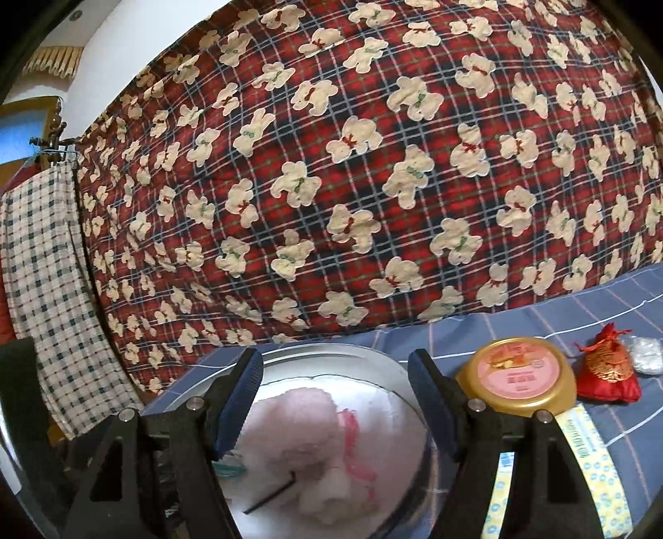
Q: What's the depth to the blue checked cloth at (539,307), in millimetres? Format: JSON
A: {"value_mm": 307}
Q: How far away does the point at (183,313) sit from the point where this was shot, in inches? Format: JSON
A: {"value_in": 21.3}
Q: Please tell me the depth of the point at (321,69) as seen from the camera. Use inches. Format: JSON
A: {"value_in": 11.1}
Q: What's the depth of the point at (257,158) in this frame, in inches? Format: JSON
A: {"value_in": 13.3}
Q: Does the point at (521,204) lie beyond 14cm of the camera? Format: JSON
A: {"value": true}
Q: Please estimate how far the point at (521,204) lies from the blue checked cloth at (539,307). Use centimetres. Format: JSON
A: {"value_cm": 16.3}
